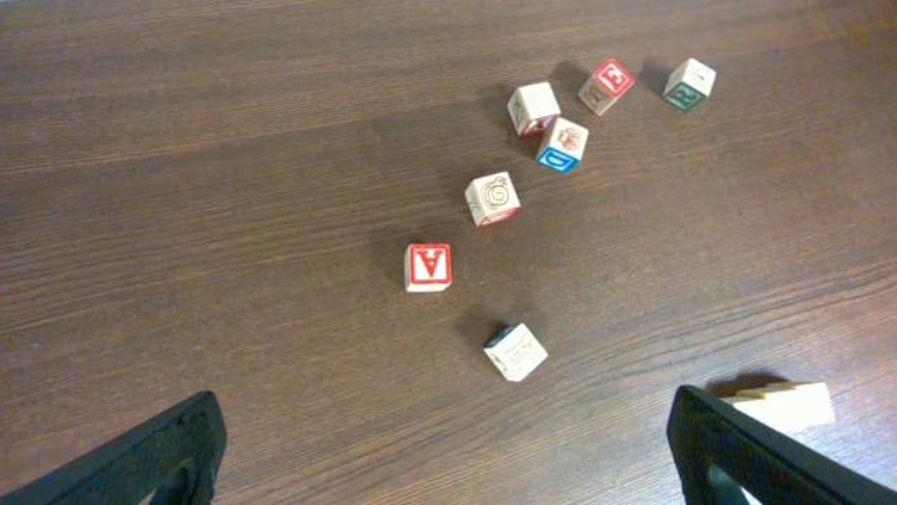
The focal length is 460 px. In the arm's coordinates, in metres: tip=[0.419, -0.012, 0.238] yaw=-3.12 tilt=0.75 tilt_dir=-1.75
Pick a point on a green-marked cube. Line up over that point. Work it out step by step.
Green-marked cube: at (688, 80)
Spot straight below the gripper: (386, 390)
Error right in the image ≈ 0.266 m
Error up in the image ≈ 0.276 m
Image right, in the arm's axes = (cos(yaw), sin(yaw)) = (cos(-3.12), sin(-3.12)) = (-1.000, -0.022)
Image up, in the arm's axes = (-sin(yaw), cos(yaw)) = (0.022, -1.000)
Move = error right · image right + error up · image up = 0.266 · (-1.000, -0.022) + 0.276 · (0.022, -1.000) = (-0.260, -0.282) m
Goal = tip + move = (0.419, -0.012) + (-0.260, -0.282) = (0.159, -0.294) m
Distance to move = √((-0.260)² + (-0.282)²) = 0.384 m
Lined up to begin with (within 0.02 m)? 0.384 ≥ 0.02, so no
